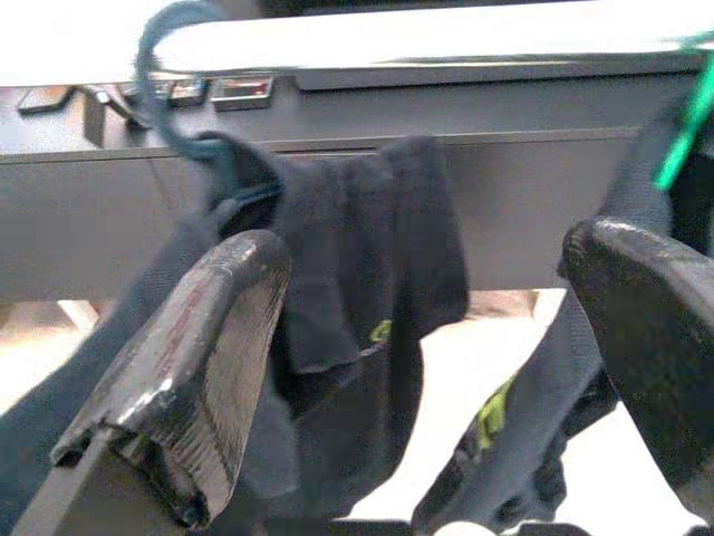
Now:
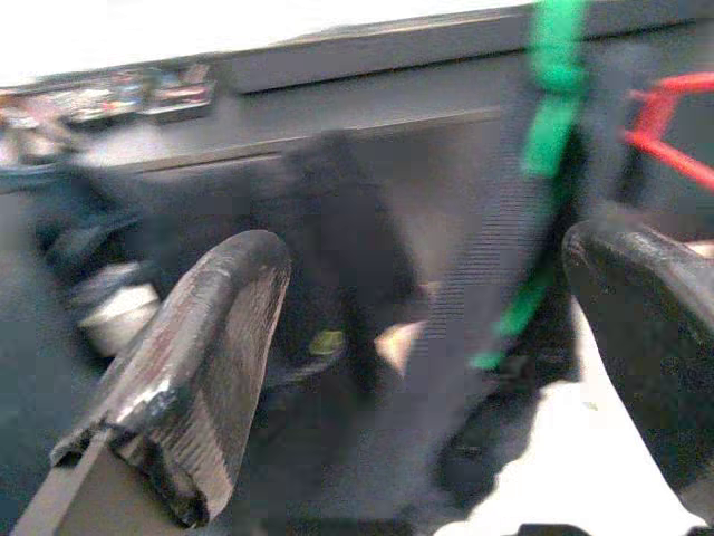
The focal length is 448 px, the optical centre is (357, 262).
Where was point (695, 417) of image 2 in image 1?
on the gripper
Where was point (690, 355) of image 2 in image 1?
on the gripper
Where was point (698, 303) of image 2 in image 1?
on the gripper
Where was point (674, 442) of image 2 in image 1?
on the gripper
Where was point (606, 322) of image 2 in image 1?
on the gripper
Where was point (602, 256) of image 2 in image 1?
on the gripper
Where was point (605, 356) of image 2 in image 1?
on the gripper
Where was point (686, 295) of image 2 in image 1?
on the gripper
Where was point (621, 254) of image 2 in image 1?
on the gripper
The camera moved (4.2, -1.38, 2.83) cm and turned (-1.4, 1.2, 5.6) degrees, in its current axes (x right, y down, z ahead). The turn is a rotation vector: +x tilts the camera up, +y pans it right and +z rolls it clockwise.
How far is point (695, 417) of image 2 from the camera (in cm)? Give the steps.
In image 1: it moves with the camera, so can't triangulate
Estimated depth ≈ 6.6 cm
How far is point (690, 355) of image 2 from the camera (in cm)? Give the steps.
In image 1: it moves with the camera, so can't triangulate
Estimated depth ≈ 6.5 cm
